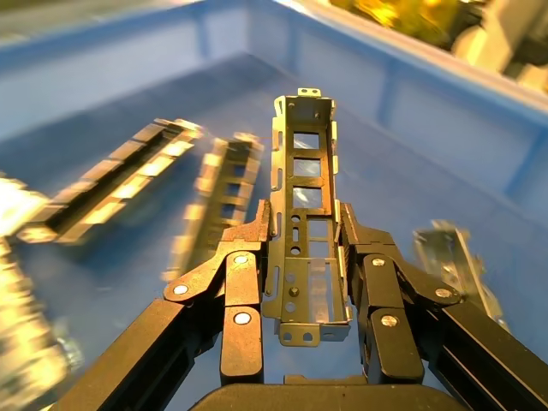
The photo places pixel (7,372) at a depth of 18.7 centimetres.
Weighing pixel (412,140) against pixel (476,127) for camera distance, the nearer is pixel (476,127).
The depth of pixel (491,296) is 20.3 centimetres.
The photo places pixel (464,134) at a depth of 27.2 centimetres.
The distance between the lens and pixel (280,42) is 37.0 centimetres.
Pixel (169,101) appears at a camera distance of 34.9 centimetres.
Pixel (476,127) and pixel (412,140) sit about 5.4 centimetres from each other.
